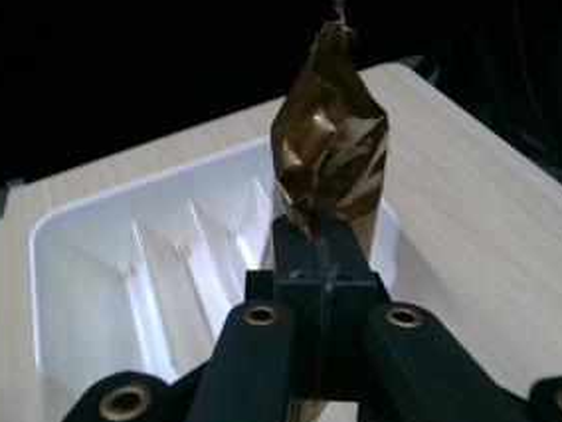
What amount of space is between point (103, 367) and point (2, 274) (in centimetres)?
16.2

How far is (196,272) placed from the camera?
1.210 feet

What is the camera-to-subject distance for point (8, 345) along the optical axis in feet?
1.117

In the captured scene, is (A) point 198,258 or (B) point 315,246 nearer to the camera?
(B) point 315,246

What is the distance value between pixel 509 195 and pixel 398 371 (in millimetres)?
401

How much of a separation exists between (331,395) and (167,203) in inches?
10.89

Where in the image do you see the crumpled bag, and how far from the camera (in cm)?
(331, 145), 9.9 cm

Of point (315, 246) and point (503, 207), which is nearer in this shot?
point (315, 246)

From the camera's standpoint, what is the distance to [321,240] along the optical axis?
0.318ft

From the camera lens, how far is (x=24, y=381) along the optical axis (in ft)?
1.050

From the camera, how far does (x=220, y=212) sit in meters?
0.368

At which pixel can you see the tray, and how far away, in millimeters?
(84, 304), 330 millimeters

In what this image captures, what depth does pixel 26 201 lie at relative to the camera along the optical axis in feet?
1.462

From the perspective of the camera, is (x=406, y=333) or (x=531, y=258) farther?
(x=531, y=258)

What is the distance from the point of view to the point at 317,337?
0.082m

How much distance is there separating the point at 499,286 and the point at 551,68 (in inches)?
43.41

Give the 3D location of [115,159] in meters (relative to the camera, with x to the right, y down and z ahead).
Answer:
(-0.186, -0.058, 0.476)

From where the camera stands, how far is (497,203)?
0.404 m

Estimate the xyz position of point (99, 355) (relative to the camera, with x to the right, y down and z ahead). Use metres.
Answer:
(-0.135, 0.108, 0.313)
